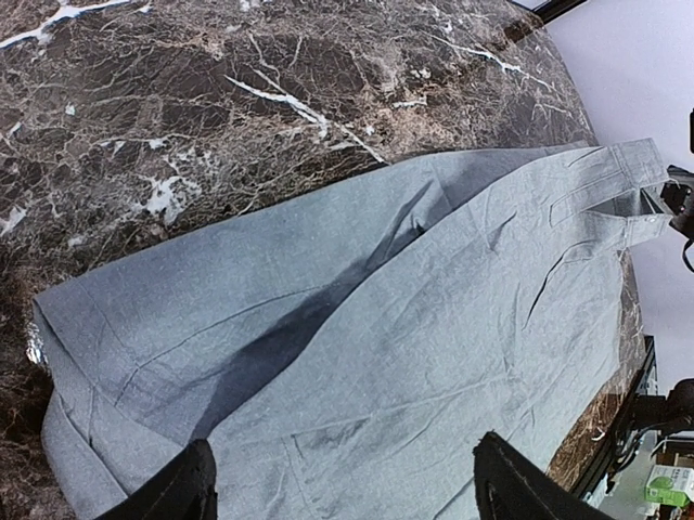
The remaining forward travel before the fingers are even with the grey cloth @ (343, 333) is 115 mm.
